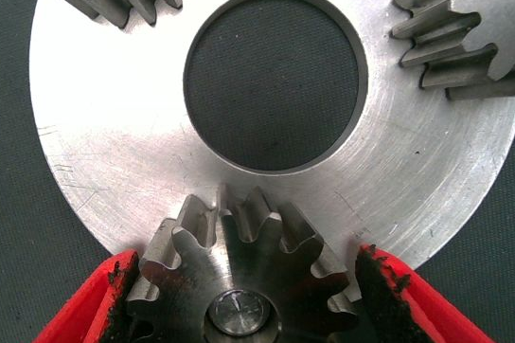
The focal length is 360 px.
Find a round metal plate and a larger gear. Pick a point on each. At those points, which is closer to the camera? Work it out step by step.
Round metal plate: pixel (417, 158), depth ≈ 10.2 cm
Larger gear: pixel (241, 298), depth ≈ 8.1 cm
Comparison: 8.1 < 10.2
Answer: larger gear
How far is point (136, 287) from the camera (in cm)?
8.2
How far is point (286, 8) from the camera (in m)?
0.10
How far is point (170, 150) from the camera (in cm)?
10.3
